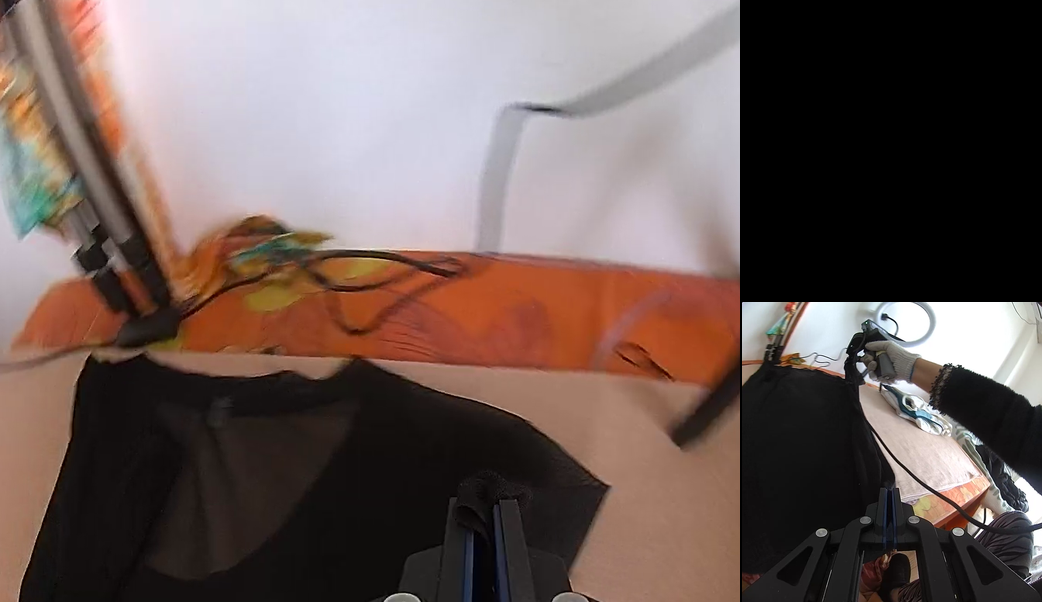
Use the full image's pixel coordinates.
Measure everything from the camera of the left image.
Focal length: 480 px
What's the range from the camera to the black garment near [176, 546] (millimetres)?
Approximately 209mm
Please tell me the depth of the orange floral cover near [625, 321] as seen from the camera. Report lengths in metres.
Approximately 0.233m
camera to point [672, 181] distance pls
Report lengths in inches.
Approximately 8.2in
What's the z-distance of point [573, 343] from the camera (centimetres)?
Approximately 23.2cm
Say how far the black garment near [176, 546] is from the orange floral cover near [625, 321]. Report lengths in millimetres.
Approximately 269mm
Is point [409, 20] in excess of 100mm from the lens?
Yep
